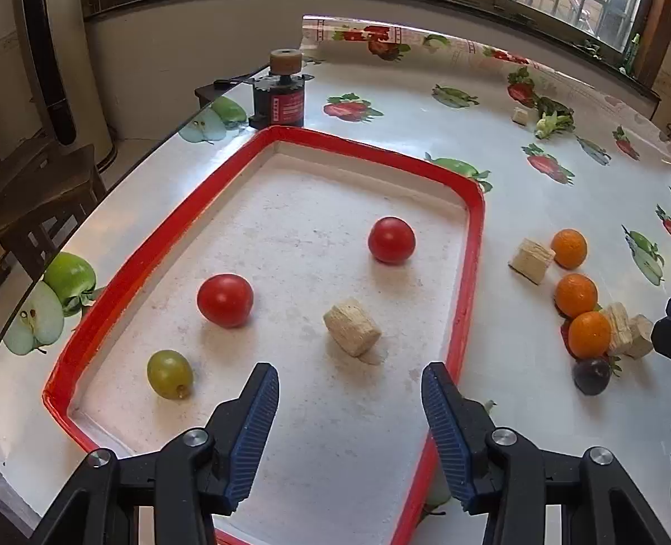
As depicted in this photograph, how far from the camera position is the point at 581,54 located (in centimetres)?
86.7

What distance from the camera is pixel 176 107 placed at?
153.2 centimetres

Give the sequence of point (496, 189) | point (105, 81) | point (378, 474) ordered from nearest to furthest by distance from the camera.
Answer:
point (378, 474)
point (496, 189)
point (105, 81)

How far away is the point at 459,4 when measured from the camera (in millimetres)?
919

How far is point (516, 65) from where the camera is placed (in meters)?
0.492

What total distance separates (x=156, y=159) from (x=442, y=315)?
0.939 ft

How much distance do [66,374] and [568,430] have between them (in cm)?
31.6

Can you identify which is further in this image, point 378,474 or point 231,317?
point 231,317

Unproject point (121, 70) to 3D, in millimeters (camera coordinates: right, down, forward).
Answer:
(-1167, -1094, 1358)

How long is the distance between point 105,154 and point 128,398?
201.5 cm

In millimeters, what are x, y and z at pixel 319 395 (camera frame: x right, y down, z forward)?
(-10, 68, 183)

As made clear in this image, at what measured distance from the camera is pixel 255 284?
22.6 centimetres

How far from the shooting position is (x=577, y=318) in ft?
0.668

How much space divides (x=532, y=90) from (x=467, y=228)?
0.478 metres

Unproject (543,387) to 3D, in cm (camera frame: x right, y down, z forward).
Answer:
(13.8, 7.6, 19.1)

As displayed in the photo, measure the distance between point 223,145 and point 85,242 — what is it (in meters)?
0.177

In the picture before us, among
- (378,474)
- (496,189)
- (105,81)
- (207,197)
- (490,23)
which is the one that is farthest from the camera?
(105,81)

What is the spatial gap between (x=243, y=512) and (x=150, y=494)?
0.102 m

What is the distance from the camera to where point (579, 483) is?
5.5 centimetres

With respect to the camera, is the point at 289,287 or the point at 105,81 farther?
the point at 105,81

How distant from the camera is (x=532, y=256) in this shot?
0.778 feet

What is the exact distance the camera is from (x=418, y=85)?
49.4 centimetres

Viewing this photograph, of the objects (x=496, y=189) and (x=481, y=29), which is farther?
(x=481, y=29)
